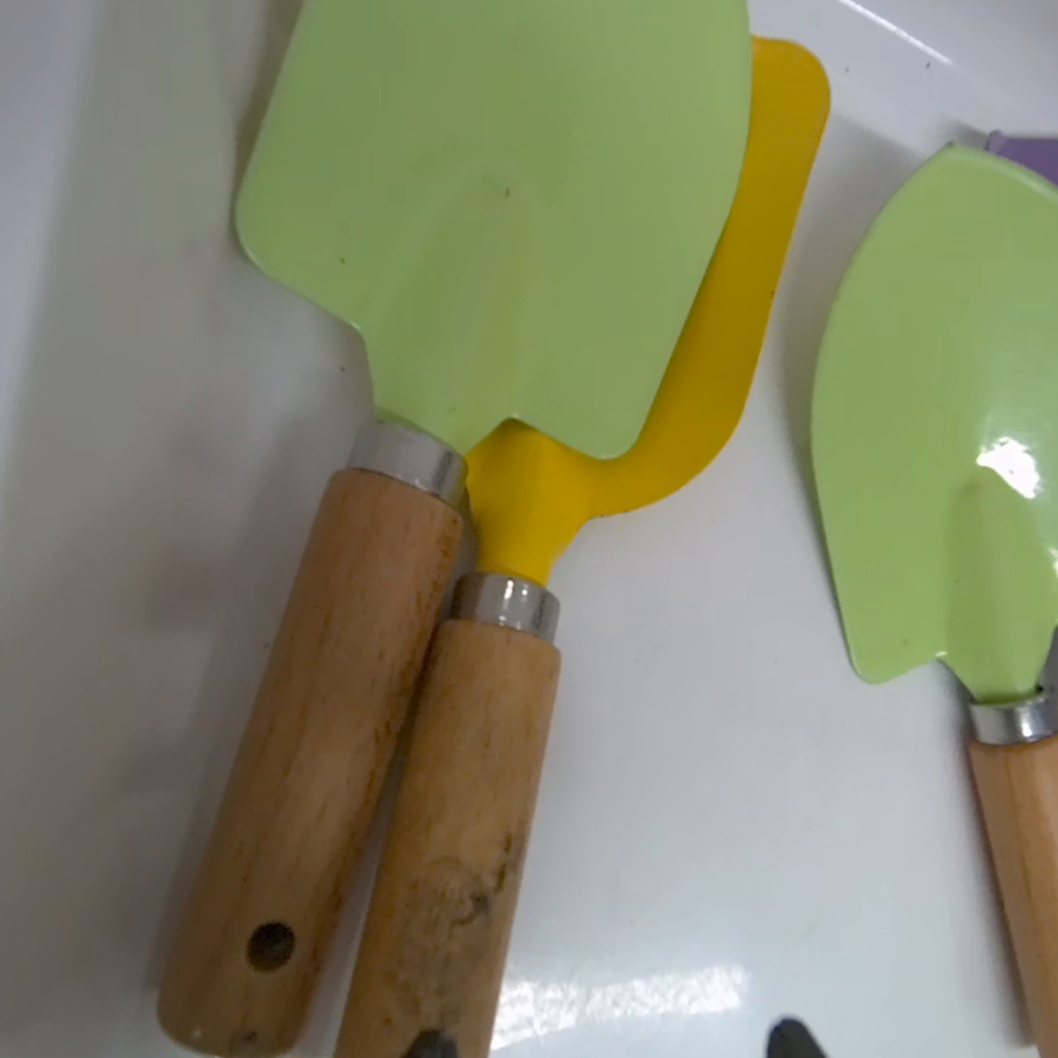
In the image, should the shovel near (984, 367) move up or down to reach the wooden handle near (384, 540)?
down

What horizontal direction, left or right, takes the shovel to the wooden handle in this picture?
left

At a 1 cm opening, is the wooden handle narrow enough for the gripper fingers? (yes/no)
no

